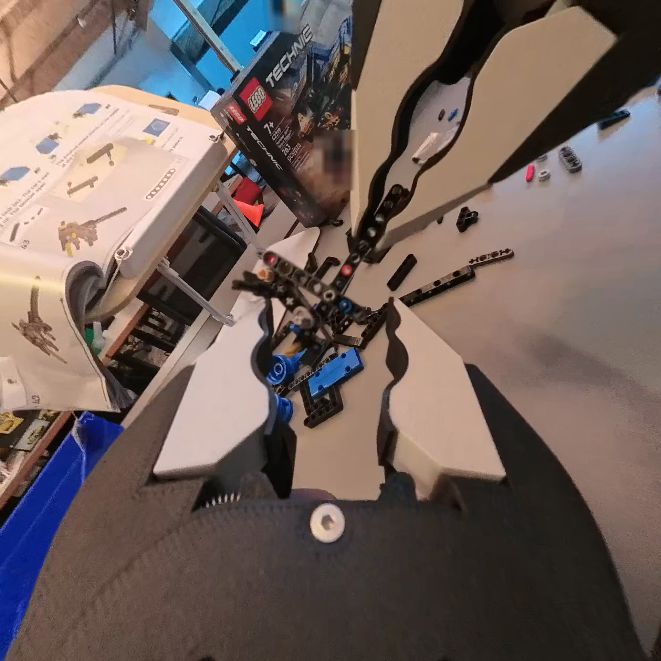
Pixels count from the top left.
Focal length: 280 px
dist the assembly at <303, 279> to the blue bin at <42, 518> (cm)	50.6
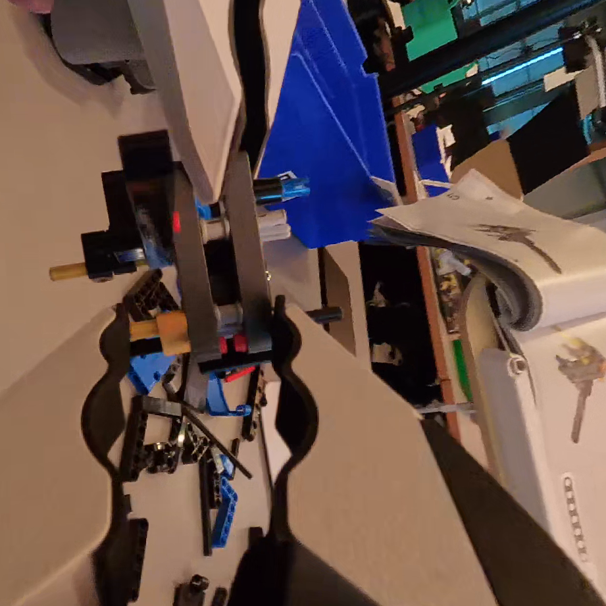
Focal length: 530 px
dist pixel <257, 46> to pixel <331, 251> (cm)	56.8
